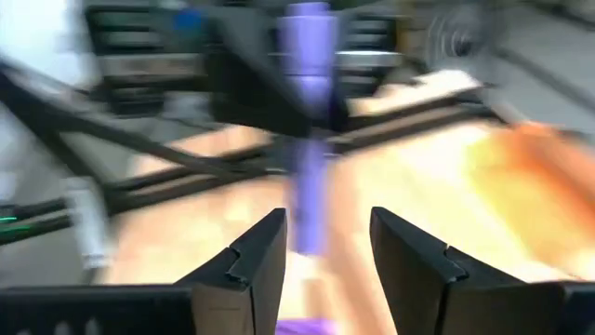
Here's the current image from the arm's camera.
Okay, how far behind the spot at (160, 75) does the spot at (557, 278) sit? Use millimeters. Reply in plain English. 196 millimeters, approximately.
Estimate how far from the lens the spot at (135, 188) is. Use millimeters. Reply in plain English. Around 600 millimeters.
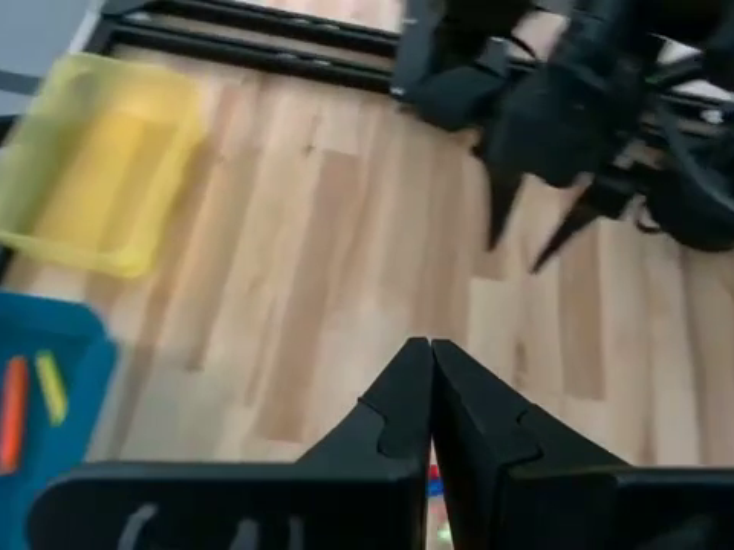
Okay, how far behind the spot at (170, 428) does the spot at (363, 81) sit? Use millimeters. Reply in plain English. 159 millimeters, approximately.
Estimate how far from the lens the spot at (358, 52) is. Use millimeters. Reply in plain English. Around 582 millimeters.
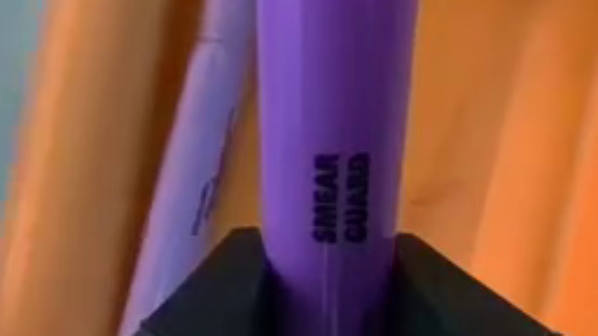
Okay, how far behind the spot at (225, 276) does the spot at (108, 171) sit? Use millimeters. Reply in plain English. 114 millimeters, approximately.
Estimate how far from the lens the spot at (38, 108) is. Use millimeters. Reply in plain English. Around 178 millimeters.
